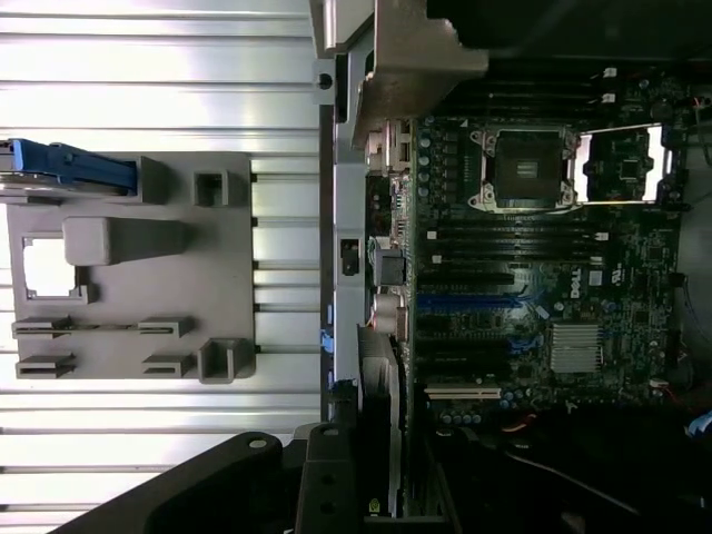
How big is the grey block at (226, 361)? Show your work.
Real size ≈ 4.1 cm
Edge pixels: (226, 338), (226, 383)
Size in pixels = 383 − 338 = 45 px
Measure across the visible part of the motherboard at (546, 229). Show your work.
Real size ≈ 27.4 cm
Edge pixels: (535, 103), (562, 405)
Size in pixels = √((562 − 535)² + (405 − 103)²) = 303 px
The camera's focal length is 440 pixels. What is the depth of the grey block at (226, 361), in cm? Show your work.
Distance from the camera = focal length × real size ÷ size in pixels = 440 × 4.1 ÷ 45 = 40.1 cm
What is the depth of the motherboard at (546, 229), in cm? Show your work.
Distance from the camera = focal length × real size ÷ size in pixels = 440 × 27.4 ÷ 303 = 39.8 cm
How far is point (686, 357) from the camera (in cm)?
40.3
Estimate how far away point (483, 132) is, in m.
0.377
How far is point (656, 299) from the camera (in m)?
0.398
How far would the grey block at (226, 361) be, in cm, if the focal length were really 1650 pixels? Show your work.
Distance from the camera = focal length × real size ÷ size in pixels = 1650 × 4.1 ÷ 45 = 150.3 cm
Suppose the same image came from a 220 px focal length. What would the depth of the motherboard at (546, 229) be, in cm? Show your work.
Distance from the camera = focal length × real size ÷ size in pixels = 220 × 27.4 ÷ 303 = 19.9 cm
